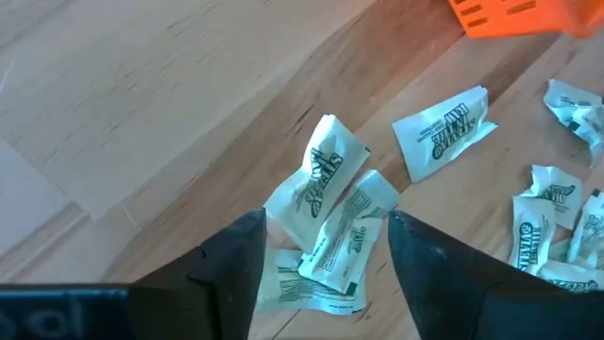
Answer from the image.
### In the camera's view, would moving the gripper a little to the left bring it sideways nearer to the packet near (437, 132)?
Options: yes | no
no

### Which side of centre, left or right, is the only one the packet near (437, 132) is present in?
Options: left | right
right

